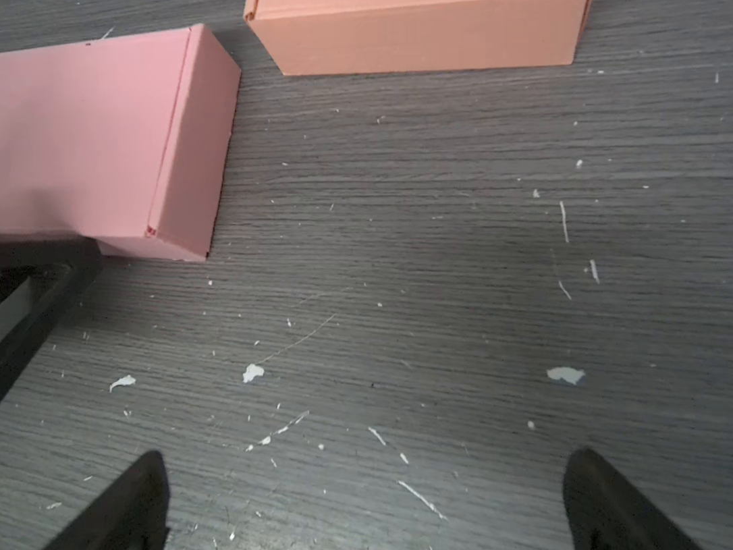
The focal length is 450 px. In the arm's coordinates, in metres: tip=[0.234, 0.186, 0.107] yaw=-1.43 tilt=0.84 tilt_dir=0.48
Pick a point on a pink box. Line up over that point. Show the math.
Pink box: pixel (95, 127)
Spot straight below the gripper: (451, 423)
Error right in the picture ≈ -0.162 m
Error up in the picture ≈ 0.129 m
Picture right, in the arm's axes = (cos(yaw), sin(yaw)) = (cos(-1.43), sin(-1.43)) = (0.140, -0.990)
Picture up, in the arm's axes = (-sin(yaw), cos(yaw)) = (0.990, 0.140)
Move = error right · picture right + error up · picture up = -0.162 · (0.140, -0.990) + 0.129 · (0.990, 0.140) = (0.105, 0.178) m
Goal = tip + move = (0.234, 0.186) + (0.105, 0.178) = (0.339, 0.364) m
Distance to move = √(0.105² + 0.178²) = 0.207 m
Lined up already (within 0.02 m)? 0.207 ≥ 0.02, so no
